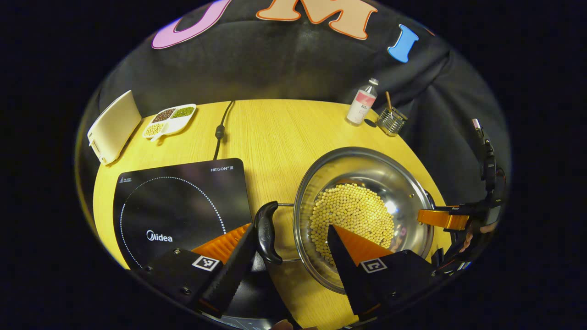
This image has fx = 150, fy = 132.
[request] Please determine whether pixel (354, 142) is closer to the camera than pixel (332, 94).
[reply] yes
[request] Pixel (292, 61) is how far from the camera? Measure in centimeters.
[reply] Roughly 33.0 cm.
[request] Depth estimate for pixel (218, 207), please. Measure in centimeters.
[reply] About 15.0 cm from the camera.
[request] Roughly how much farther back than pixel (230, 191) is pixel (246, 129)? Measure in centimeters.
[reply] My estimate is 15.5 cm.
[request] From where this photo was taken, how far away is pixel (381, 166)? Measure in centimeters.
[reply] 23.0 cm, roughly.
